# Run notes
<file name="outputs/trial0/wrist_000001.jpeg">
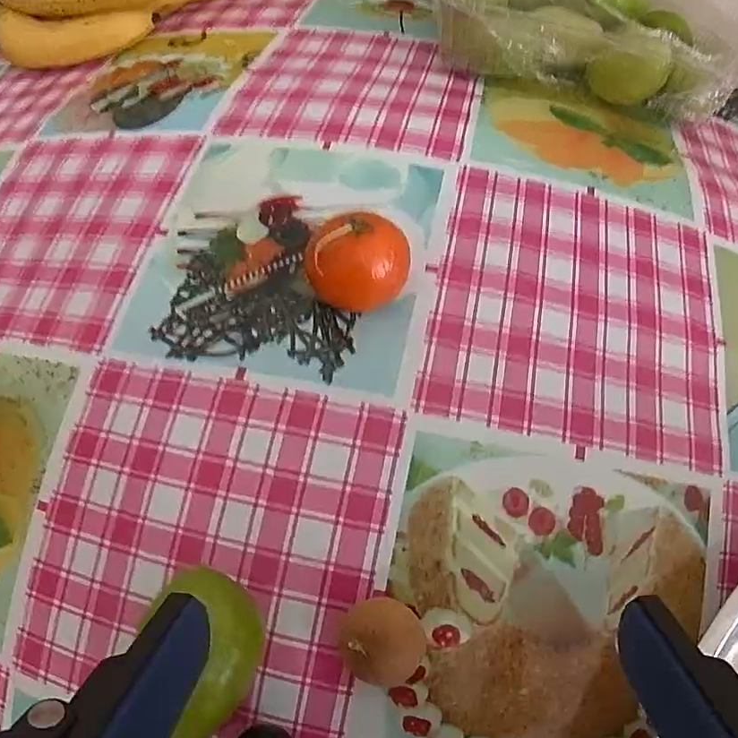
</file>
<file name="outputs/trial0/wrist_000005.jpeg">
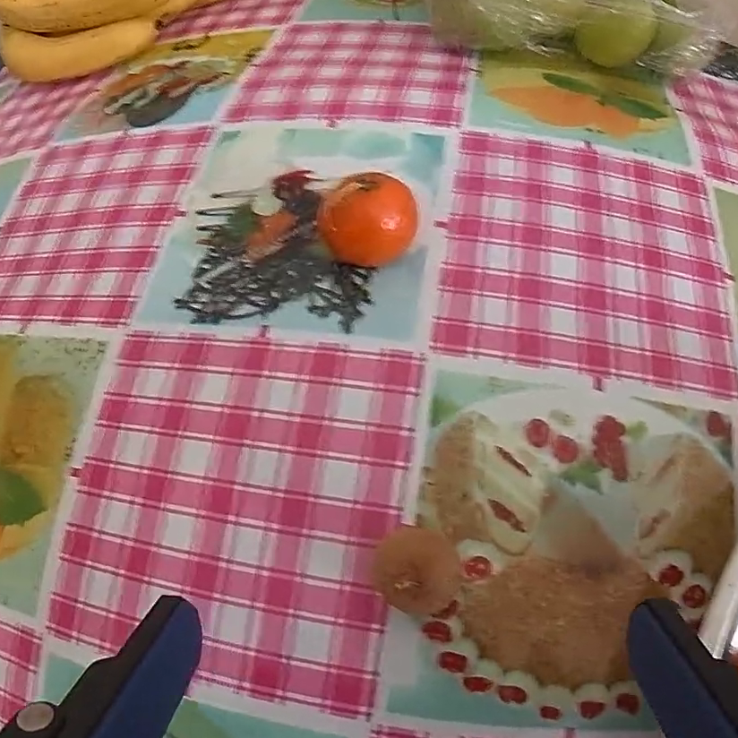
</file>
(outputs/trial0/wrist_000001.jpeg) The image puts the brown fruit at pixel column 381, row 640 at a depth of 14 cm.
